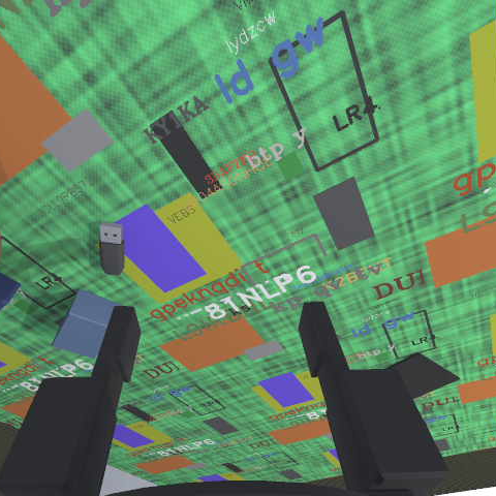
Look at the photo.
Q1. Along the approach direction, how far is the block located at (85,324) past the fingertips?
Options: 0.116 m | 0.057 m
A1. 0.057 m

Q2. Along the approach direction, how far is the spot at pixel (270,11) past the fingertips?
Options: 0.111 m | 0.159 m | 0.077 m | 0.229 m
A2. 0.077 m

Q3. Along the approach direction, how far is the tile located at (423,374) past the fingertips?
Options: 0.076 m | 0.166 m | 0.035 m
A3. 0.076 m

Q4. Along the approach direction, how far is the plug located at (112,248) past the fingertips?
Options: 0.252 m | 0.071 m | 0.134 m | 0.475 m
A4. 0.071 m

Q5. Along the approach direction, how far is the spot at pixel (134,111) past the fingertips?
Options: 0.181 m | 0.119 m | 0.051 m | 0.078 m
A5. 0.078 m

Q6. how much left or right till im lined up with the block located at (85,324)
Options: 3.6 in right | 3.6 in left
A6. 3.6 in left

